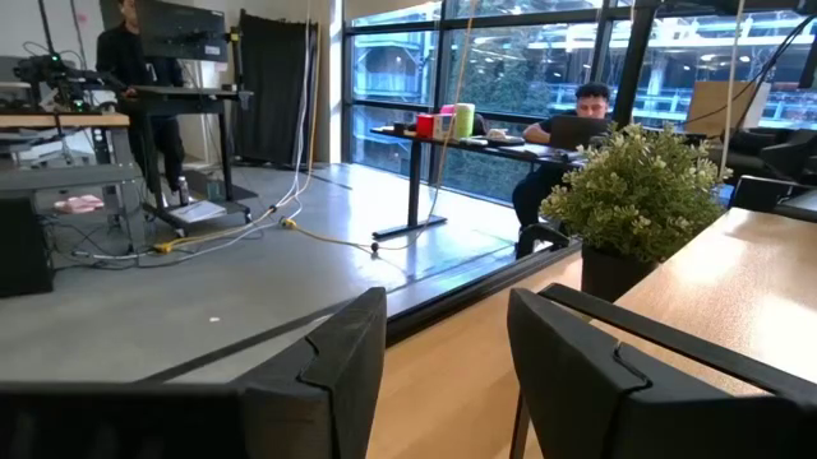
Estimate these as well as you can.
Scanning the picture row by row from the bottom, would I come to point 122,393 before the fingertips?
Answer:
Yes.
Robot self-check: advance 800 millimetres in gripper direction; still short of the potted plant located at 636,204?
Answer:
No.
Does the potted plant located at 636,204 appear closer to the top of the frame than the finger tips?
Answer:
Yes.
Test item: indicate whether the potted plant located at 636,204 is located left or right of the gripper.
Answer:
right
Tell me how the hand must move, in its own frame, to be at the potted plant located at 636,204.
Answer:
233 millimetres right / 68 millimetres down / 338 millimetres forward.
